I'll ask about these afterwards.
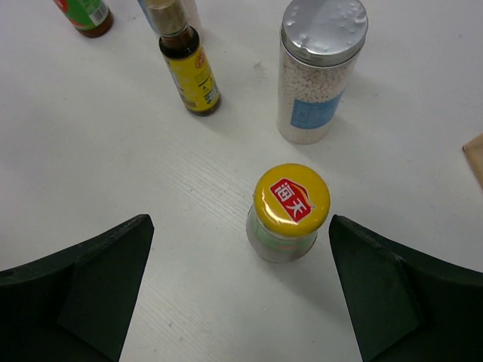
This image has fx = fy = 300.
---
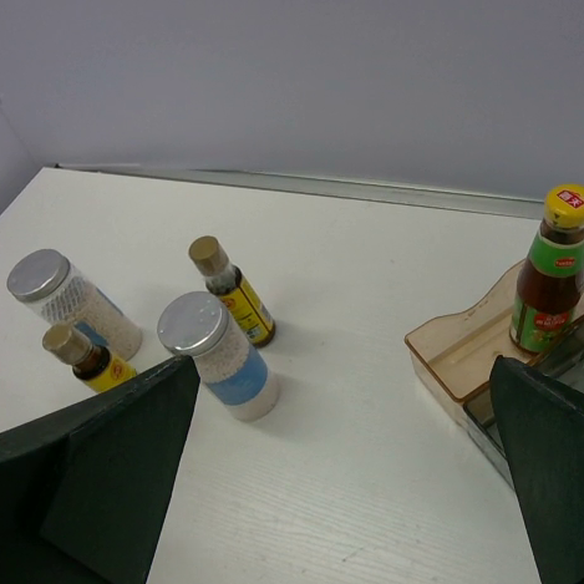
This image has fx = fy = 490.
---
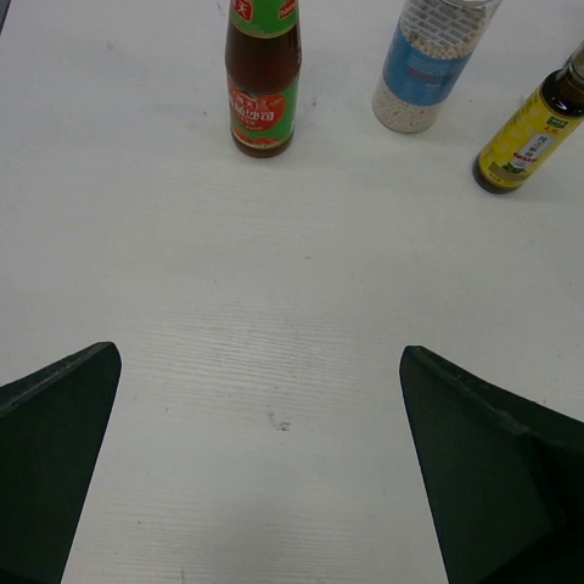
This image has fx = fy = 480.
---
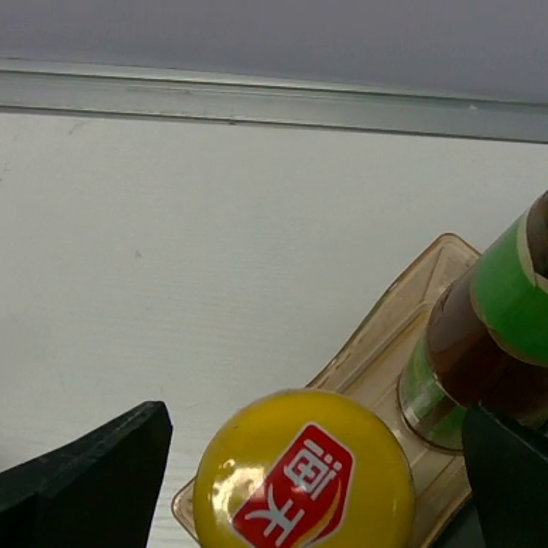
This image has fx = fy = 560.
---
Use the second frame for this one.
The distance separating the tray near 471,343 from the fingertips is 15 inches.
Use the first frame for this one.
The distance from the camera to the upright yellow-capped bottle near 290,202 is 5 inches.
